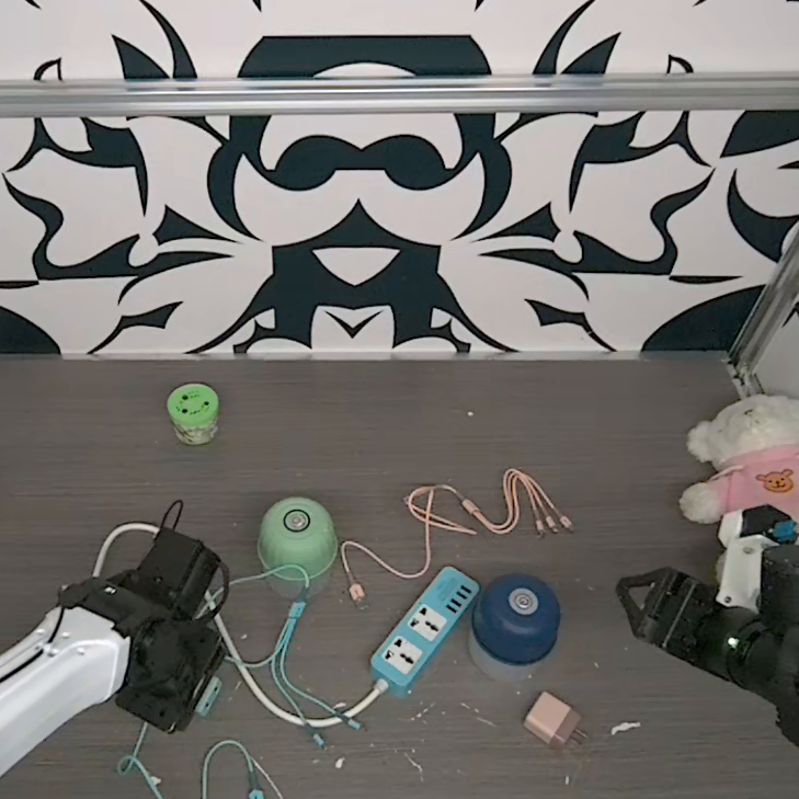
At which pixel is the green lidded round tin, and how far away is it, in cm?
(194, 410), 109.9 cm
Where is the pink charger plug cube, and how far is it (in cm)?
(551, 719), 86.5 cm
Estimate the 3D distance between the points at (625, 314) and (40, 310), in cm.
84.9
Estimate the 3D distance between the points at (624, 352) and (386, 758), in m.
0.74
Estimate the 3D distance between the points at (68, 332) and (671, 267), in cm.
86.4
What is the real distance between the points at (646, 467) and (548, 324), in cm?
26.3
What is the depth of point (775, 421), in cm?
102.4
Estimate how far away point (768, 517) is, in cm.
69.4
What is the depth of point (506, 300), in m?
1.20
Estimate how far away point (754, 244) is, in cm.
113.0
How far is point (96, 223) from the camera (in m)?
1.09
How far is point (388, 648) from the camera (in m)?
0.91
